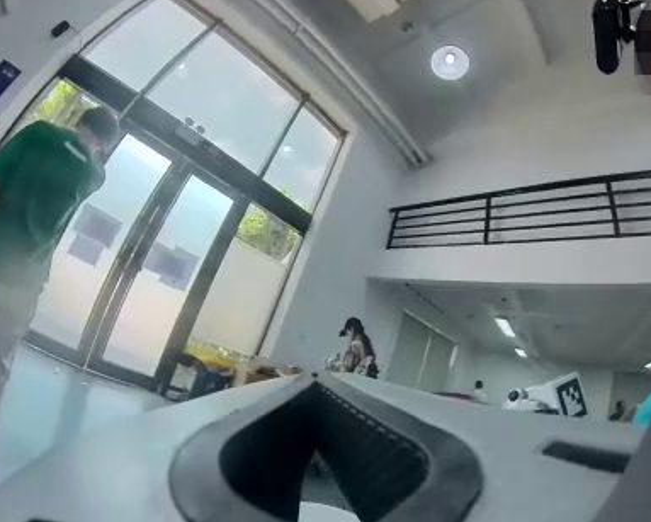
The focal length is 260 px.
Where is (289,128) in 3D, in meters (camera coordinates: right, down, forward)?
(-0.517, -1.955, 3.480)

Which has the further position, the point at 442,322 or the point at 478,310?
the point at 442,322

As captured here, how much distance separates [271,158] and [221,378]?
2.786 metres

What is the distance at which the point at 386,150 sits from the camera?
4.432 meters

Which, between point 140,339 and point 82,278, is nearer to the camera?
point 82,278

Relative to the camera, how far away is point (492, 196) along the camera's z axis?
3115mm

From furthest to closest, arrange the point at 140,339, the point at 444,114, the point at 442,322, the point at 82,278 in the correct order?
the point at 442,322
the point at 444,114
the point at 140,339
the point at 82,278

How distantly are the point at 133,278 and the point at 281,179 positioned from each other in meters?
2.233

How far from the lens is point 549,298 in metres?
2.960

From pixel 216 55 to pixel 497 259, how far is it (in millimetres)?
4482

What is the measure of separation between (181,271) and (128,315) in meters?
0.727

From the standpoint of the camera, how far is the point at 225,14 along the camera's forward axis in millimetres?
2537

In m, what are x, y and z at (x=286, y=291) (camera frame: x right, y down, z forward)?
(-0.507, 0.402, 3.309)

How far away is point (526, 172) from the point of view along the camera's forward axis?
2.889m

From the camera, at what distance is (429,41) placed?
3318mm

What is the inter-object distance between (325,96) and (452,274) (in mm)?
3221

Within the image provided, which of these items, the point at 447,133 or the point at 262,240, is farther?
the point at 447,133

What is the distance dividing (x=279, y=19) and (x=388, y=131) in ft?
8.007

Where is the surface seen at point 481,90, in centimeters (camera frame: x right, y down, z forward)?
(292.0, -309.2, 377.9)

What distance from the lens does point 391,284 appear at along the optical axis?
4454 mm

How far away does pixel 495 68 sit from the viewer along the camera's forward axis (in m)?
3.328

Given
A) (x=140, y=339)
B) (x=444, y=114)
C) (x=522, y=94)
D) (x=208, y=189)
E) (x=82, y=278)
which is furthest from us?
(x=444, y=114)

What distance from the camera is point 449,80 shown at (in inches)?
151.46
